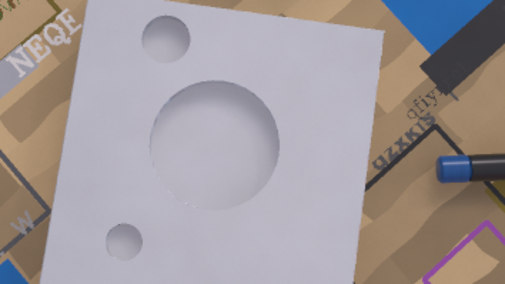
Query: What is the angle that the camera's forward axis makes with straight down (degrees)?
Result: 5
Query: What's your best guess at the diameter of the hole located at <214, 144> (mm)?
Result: 48
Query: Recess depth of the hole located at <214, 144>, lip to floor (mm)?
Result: 7
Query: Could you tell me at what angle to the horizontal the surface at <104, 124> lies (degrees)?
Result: 0
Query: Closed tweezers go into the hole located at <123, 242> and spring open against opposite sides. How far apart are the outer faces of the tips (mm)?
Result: 14
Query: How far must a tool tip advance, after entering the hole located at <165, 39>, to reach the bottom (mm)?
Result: 6
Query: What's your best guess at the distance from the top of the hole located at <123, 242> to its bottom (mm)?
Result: 5
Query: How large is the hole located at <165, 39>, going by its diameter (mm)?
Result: 18
